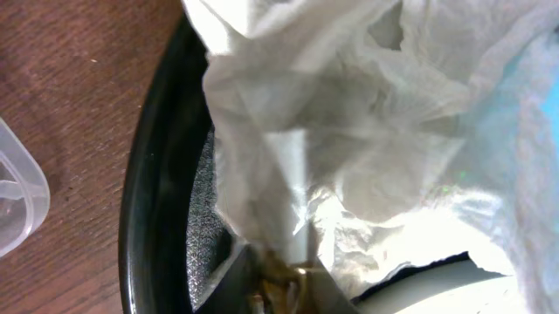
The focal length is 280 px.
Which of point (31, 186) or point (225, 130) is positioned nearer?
point (225, 130)

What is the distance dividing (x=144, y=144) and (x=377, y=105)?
0.218 ft

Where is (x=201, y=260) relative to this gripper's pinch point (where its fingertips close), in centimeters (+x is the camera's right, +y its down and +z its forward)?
(-3.0, 0.6, 1.5)

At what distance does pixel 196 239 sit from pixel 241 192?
3.7 centimetres

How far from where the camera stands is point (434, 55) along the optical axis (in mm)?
76

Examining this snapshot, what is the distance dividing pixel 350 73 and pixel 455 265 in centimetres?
7.7

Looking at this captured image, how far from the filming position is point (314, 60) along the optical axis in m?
0.08

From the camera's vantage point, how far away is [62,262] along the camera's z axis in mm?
117

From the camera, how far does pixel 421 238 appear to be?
0.09m

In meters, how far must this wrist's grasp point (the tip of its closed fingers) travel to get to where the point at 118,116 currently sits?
0.07

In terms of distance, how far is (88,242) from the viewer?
4.52 inches

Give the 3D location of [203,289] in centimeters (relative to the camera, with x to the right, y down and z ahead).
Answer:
(-3.1, 5.3, 11.3)

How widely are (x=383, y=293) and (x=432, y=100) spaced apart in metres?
0.07

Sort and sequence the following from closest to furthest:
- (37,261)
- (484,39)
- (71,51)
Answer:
1. (484,39)
2. (71,51)
3. (37,261)

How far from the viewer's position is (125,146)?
0.10 meters

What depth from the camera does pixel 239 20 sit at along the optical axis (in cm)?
7.0

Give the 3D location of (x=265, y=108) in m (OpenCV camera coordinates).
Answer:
(-0.004, -0.013, 0.078)

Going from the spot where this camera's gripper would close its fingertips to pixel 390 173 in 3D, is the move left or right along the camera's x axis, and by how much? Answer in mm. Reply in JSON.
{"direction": "right", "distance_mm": 33}

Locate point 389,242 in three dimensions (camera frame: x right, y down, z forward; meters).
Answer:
(0.035, 0.027, 0.090)

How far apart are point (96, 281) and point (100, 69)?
0.09 metres

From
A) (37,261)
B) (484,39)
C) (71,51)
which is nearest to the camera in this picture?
(484,39)

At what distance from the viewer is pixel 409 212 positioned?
0.08 metres

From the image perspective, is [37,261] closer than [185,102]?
No

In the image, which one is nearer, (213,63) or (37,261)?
(213,63)

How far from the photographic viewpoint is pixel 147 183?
0.08 m

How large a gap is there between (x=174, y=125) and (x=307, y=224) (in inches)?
1.91

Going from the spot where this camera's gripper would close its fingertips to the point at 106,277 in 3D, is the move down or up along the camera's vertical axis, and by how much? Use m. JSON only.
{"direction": "down", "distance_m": 0.018}
